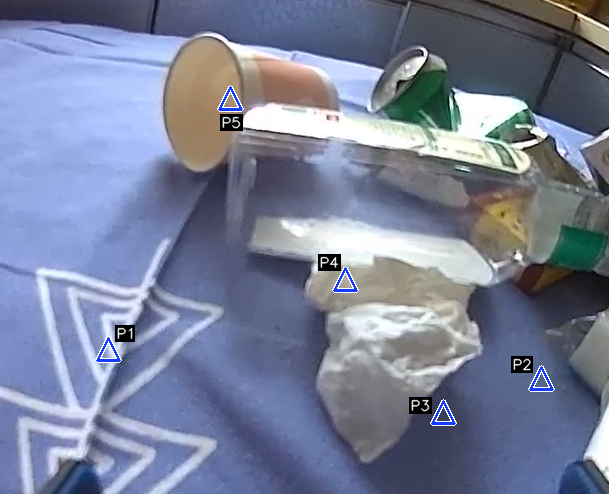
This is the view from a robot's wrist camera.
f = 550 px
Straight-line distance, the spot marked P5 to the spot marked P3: 0.18 m.
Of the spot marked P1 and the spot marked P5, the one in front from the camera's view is the spot marked P1.
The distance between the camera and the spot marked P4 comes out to 0.21 m.
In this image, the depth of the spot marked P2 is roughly 0.23 m.
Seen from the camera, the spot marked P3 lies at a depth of 0.20 m.
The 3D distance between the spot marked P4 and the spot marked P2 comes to 0.10 m.
